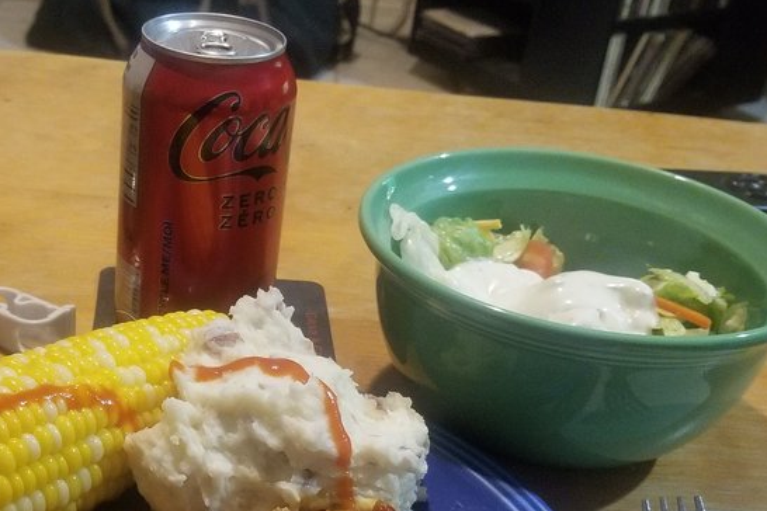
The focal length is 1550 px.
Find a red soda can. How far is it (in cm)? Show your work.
Pixel: (202, 162)
Opposite edges: (183, 306), (222, 17)
Span in the image = sqrt((222 - 183)**2 + (306 - 17)**2) = 292 px
Real span ~ 11.3 cm
Depth = focal length * real span / span in the image = 1550 * 11.3 / 292 = 60.0 cm
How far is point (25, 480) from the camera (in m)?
0.512
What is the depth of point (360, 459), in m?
0.512
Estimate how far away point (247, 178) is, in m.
0.601
